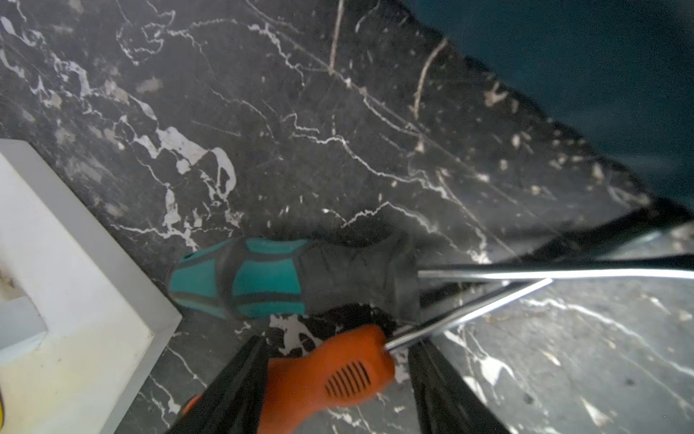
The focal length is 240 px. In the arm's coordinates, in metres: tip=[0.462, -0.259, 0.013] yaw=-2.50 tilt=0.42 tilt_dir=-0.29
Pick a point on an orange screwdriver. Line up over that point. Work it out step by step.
Orange screwdriver: at (330, 376)
Spot straight below the gripper: (339, 350)
Error right in the image ≈ 0.002 m
Error up in the image ≈ 0.002 m
Image right, in the arm's axes = (cos(yaw), sin(yaw)) = (cos(-2.50), sin(-2.50)) = (-0.801, -0.598)
Image up, in the arm's axes = (-sin(yaw), cos(yaw)) = (0.598, -0.801)
Move = error right × image right + error up × image up = 0.002 × (-0.801, -0.598) + 0.002 × (0.598, -0.801) = (0.000, -0.003) m
Goal = tip + move = (0.462, -0.259) + (0.000, -0.003) = (0.462, -0.262) m
Length of the move = √(0.000² + (-0.003)²) = 0.003 m
Already lined up (within 0.02 m)? 0.003 < 0.02, so yes
